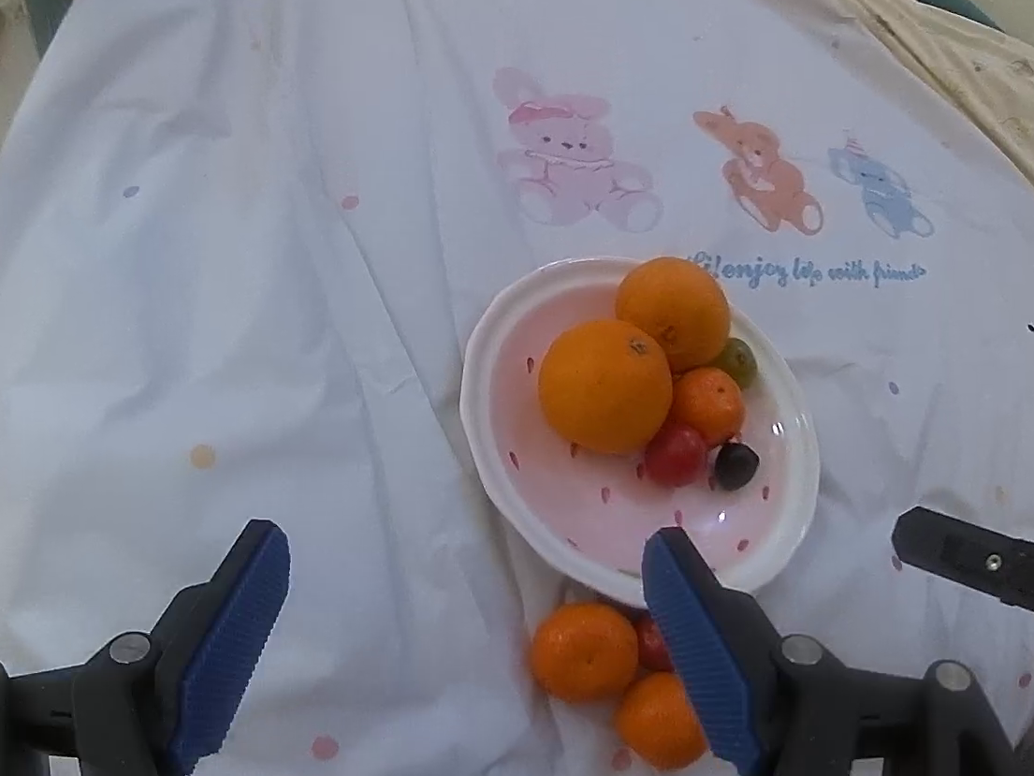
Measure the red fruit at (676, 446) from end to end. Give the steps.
Real size ≈ 3.1 cm
Endpoints: (671, 487), (680, 423)
Apparent size = √((680 − 671)² + (487 − 423)²) = 65 px
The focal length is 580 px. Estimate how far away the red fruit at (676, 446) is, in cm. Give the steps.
Depth = focal length × real size / apparent size = 580 × 3.1 / 65 = 27.7 cm
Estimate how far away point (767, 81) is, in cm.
47.6
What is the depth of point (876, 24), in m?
0.626
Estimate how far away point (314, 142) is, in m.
0.325
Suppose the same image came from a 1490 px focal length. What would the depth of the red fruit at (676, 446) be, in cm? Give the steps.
Depth = focal length × real size / apparent size = 1490 × 3.1 / 65 = 71.1 cm
